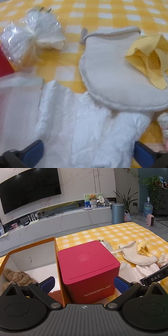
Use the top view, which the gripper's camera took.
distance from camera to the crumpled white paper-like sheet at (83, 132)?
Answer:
16.4cm
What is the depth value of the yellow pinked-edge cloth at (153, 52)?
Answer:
20.5cm
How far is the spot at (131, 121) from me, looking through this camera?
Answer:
16.1cm
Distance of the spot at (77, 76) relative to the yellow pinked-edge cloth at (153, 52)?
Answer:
11.4cm
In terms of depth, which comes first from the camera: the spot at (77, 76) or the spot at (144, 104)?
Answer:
The spot at (144, 104)
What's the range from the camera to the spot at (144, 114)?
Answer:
16.9cm
